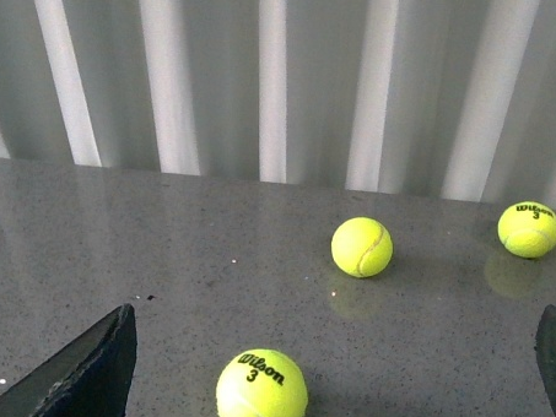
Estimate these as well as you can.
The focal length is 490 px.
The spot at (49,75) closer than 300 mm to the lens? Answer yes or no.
no

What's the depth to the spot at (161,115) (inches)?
The depth is 27.4 in.

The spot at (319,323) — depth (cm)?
Roughly 47.3 cm from the viewpoint.

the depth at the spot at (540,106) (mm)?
Roughly 625 mm.

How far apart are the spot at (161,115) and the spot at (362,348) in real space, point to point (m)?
Roughly 0.434 m.

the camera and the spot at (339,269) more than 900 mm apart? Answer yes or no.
no

